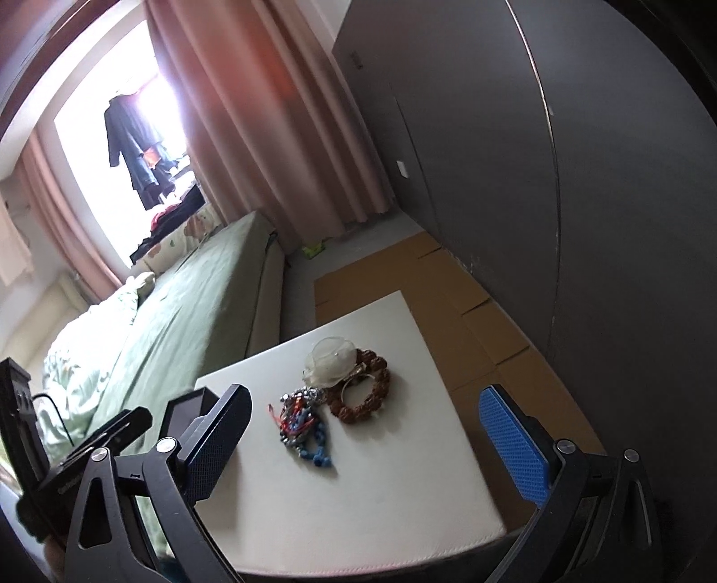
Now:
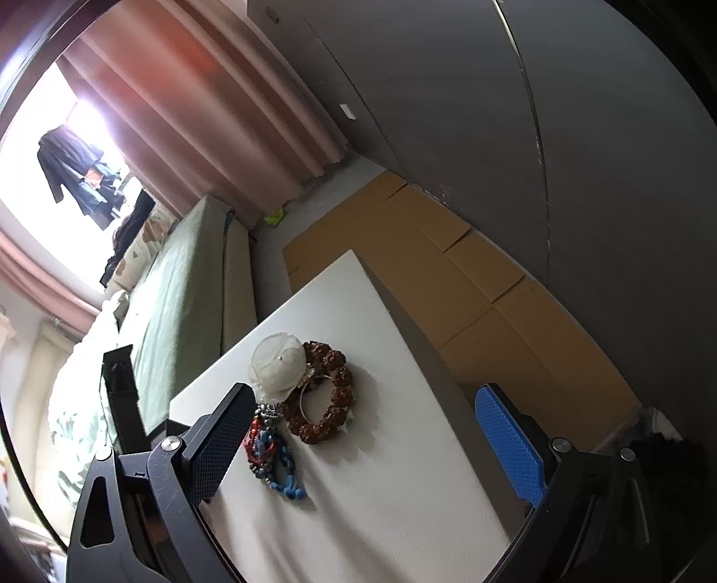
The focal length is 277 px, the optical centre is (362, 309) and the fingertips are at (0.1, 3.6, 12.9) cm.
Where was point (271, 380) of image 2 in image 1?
[323, 370]
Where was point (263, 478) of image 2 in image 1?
[293, 447]
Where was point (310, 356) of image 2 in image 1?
[360, 358]
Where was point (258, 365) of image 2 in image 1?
[316, 356]
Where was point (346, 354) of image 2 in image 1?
[387, 362]
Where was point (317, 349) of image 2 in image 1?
[367, 354]
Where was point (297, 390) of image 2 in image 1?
[342, 382]
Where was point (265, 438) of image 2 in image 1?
[305, 415]
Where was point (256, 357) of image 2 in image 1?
[316, 350]
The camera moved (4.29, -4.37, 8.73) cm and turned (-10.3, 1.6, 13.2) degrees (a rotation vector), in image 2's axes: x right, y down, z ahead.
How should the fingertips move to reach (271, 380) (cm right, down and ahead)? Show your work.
Match in image 1: (323, 370)
Lens distortion: too large to triangulate
Estimated depth: about 24.0 cm
Right of the camera: about -8.4 cm
Down from the camera: about 6.6 cm
From the fingertips = (right, down, depth) - fingertips = (-8.4, 6.6, 24.0) - (0.1, 3.6, 12.9) = (-8.5, 3.0, 11.1) cm
Between the fingers? no
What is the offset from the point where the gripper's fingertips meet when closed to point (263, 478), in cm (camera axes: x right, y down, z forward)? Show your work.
Match in image 1: (293, 447)
Lens distortion: too large to triangulate
Estimated depth: about 22.6 cm
Right of the camera: about -9.9 cm
Down from the camera: about 16.9 cm
From the fingertips = (right, down, depth) - fingertips = (-9.9, 16.9, 22.6) - (0.1, 3.6, 12.9) = (-10.0, 13.3, 9.7) cm
Between the fingers? no
